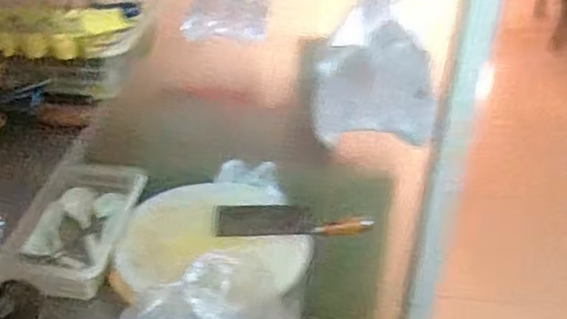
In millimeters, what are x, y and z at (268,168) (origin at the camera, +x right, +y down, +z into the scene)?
(-41, 20, 1390)

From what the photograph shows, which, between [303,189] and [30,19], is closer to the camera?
[30,19]

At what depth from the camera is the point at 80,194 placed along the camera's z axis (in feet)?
4.504

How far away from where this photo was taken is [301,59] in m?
1.254

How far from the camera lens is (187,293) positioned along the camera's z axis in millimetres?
875

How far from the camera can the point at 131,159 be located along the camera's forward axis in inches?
56.02

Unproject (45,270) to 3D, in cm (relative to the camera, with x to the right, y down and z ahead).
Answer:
(-42.2, 19.7, 106.8)

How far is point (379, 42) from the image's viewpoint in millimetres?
1169

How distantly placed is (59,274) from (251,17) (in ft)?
1.930

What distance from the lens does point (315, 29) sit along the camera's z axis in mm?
1215

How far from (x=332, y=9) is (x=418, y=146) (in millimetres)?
334

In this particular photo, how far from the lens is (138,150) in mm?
1424

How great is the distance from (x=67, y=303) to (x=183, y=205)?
361 millimetres

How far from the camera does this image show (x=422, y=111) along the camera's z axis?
1.249 meters

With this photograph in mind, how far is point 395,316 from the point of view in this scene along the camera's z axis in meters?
1.618

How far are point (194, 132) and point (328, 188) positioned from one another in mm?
325

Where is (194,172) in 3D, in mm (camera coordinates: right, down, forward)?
(-210, 31, 1465)

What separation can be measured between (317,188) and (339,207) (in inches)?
2.77

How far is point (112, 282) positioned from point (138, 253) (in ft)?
0.253
